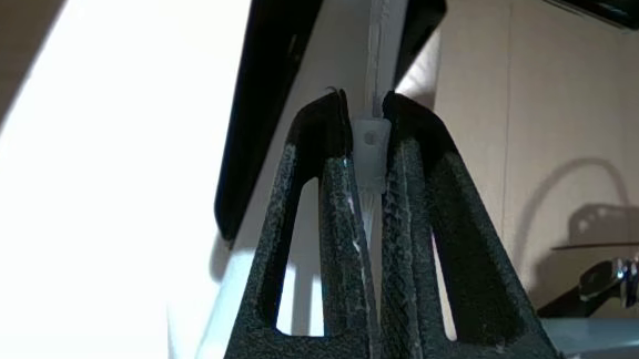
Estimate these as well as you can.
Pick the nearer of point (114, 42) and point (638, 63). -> Point (114, 42).
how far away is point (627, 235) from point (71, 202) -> 104.6 cm.
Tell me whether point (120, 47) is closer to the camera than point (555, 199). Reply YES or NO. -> YES.
